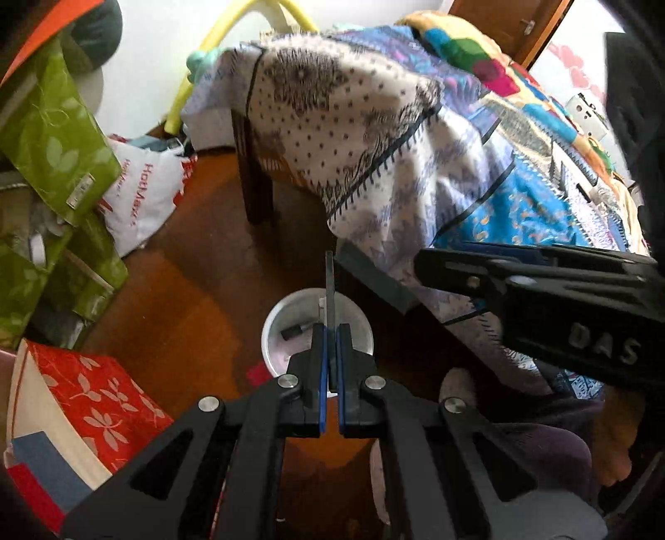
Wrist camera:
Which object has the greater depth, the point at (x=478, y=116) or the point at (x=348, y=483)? point at (x=348, y=483)
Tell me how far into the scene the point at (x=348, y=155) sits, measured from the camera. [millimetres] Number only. 246
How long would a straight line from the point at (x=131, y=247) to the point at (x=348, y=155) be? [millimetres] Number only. 623
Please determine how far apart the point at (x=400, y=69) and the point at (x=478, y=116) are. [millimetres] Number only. 155
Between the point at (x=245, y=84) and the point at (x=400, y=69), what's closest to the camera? point at (x=400, y=69)
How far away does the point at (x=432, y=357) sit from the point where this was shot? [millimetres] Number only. 595
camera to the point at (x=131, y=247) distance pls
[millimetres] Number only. 523
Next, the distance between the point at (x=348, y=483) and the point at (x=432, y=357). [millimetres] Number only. 388
